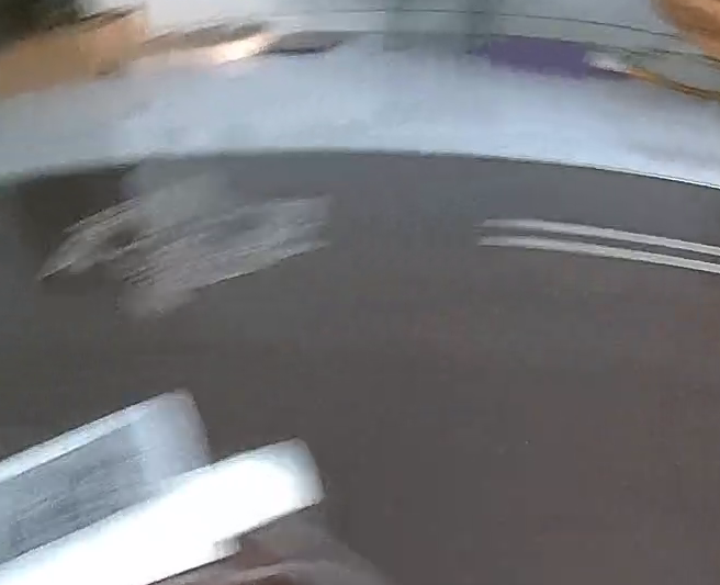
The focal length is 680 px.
> Judging from the image, how far is the spot at (83, 512) from pixel (262, 206), in millimetres?
157 millimetres
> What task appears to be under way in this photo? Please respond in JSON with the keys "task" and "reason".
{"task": "unclear", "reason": "The image is heavily motion-blurred, and no specific action can be made out."}
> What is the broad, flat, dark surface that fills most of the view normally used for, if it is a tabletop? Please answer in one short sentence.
A tabletop is normally used to support objects while people work or eat.
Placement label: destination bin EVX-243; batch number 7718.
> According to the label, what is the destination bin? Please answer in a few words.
Bin EVX-243.
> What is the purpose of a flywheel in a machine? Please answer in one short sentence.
A flywheel stores rotational energy and helps to keep a machine's speed steady.
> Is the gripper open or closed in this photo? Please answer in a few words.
Cannot be determined clearly.
